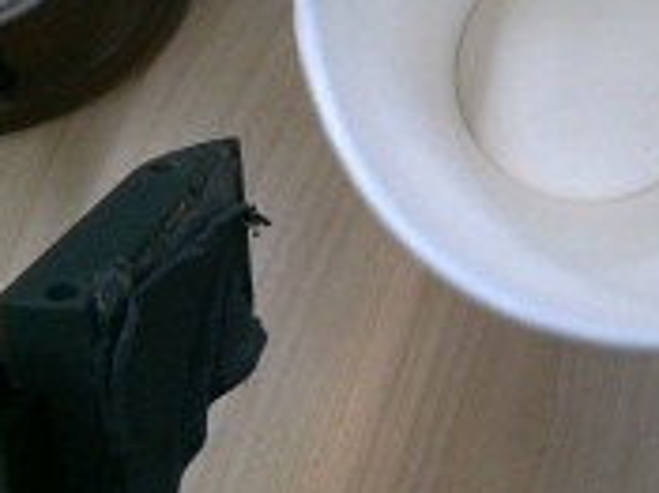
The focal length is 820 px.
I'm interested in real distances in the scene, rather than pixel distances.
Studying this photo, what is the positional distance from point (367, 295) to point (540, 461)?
0.183 ft

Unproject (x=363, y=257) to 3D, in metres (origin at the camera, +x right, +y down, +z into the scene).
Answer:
(0.009, 0.003, 0.203)

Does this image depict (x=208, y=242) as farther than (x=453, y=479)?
No

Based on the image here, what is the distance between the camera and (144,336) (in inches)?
3.03

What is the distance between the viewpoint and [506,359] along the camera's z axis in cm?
19.6

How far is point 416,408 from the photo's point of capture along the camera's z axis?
0.629 feet

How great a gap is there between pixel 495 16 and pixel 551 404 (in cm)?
10.5

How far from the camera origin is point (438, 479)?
187 mm

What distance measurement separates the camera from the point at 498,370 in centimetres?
19.5

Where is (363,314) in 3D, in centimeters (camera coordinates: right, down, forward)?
(0.9, 1.6, 19.8)

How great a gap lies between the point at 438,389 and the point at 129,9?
121mm

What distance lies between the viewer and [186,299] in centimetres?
8.3

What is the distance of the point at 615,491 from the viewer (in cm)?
18.6

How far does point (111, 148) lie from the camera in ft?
0.691

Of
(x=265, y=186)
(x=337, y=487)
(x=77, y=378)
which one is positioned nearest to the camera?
(x=77, y=378)

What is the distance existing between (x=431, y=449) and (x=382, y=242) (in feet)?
0.166

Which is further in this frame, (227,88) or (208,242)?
(227,88)

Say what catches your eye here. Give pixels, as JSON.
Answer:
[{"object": "white paper cup", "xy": [649, 28]}]
